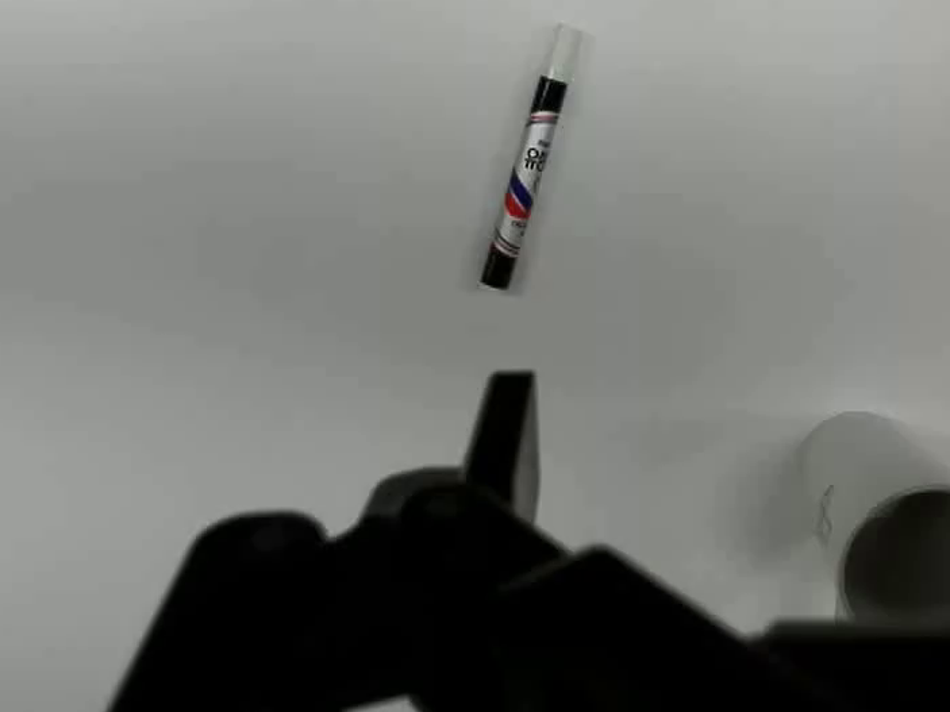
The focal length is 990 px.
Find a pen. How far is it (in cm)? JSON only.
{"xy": [554, 83], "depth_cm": 51.4}
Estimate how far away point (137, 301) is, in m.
0.54
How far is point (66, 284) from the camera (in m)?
0.54
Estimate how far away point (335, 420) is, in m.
0.56
